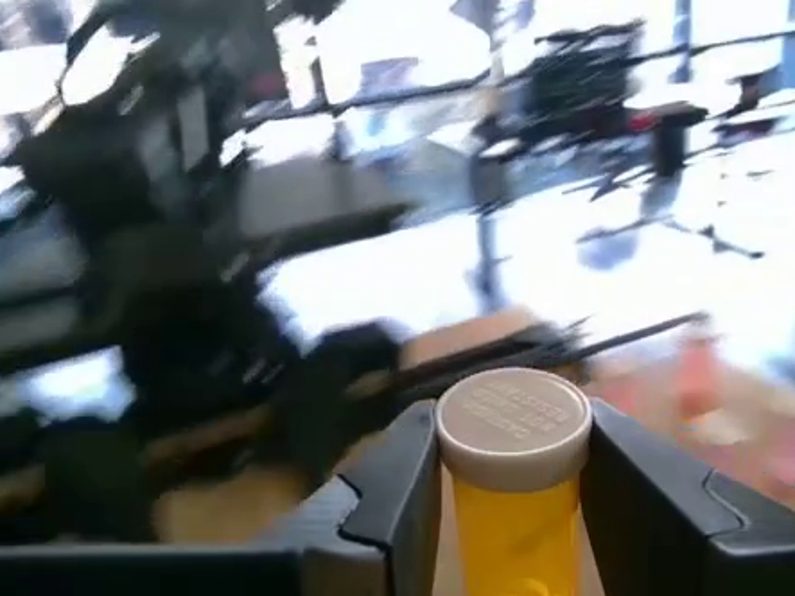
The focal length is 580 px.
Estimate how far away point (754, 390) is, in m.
0.439
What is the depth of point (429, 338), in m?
0.857
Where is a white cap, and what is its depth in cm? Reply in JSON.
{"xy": [512, 413], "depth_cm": 9.5}
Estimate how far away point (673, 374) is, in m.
0.467
